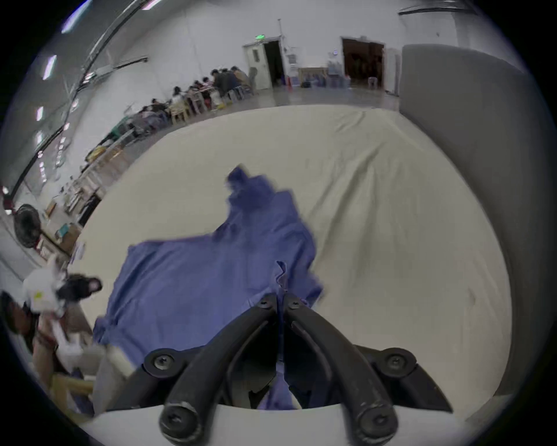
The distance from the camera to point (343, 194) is three hundred fifty-nine millimetres.
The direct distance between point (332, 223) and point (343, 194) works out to ninety-one millimetres.
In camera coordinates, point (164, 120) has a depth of four thousand one hundred forty-two millimetres.
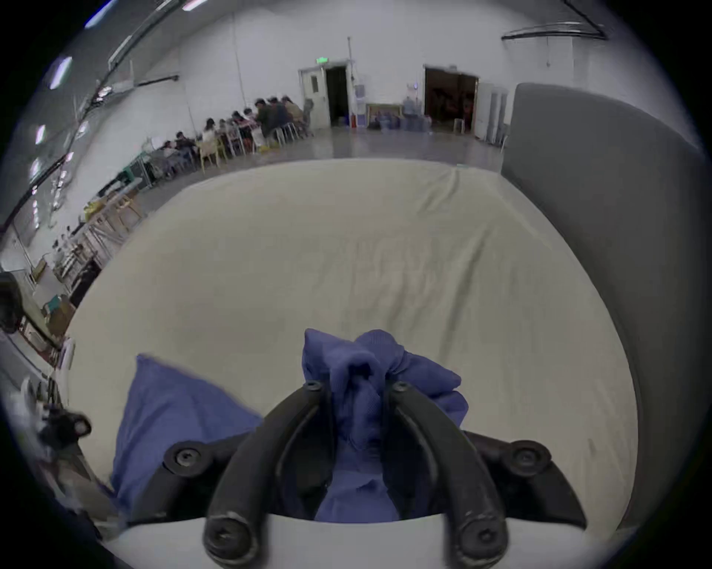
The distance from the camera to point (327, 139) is four thousand three hundred seventeen millimetres.
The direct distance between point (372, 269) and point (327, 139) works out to five thousand three hundred fourteen millimetres.
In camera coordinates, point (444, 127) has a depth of five thousand three hundred five millimetres.
